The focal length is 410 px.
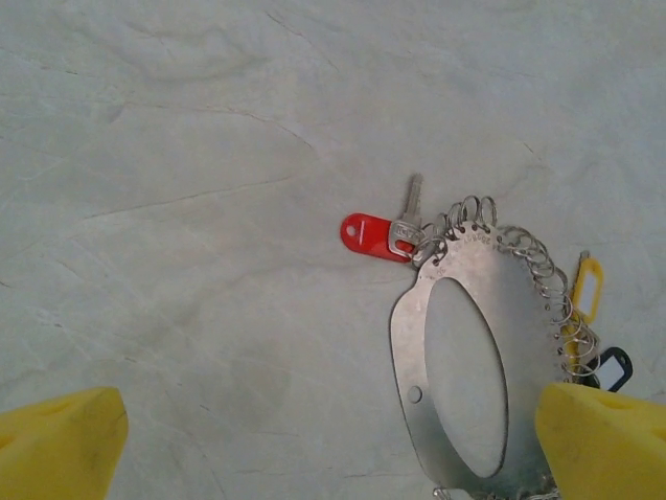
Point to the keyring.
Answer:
(408, 334)

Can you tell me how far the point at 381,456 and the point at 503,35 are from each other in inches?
11.64

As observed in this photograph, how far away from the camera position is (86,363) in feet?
0.558

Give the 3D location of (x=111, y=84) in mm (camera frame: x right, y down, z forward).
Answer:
(-106, -79, 193)

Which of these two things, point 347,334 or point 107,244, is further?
point 347,334

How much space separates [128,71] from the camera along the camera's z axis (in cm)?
19.7

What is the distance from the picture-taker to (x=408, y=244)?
238 mm

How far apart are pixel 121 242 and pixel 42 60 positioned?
9.1 centimetres

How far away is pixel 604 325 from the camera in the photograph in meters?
0.287

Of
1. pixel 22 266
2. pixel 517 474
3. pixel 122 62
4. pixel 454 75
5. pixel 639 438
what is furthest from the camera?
pixel 454 75

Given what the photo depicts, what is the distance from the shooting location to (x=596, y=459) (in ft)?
0.246

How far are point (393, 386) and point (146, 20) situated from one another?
22.9 centimetres

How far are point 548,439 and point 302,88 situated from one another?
0.204 m

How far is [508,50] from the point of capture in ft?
0.980

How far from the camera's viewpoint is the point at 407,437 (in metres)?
0.218

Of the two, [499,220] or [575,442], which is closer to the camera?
[575,442]

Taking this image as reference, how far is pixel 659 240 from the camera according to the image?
1.068 feet

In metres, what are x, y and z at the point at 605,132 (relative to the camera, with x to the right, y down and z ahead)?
(0.215, -0.093, 0.324)
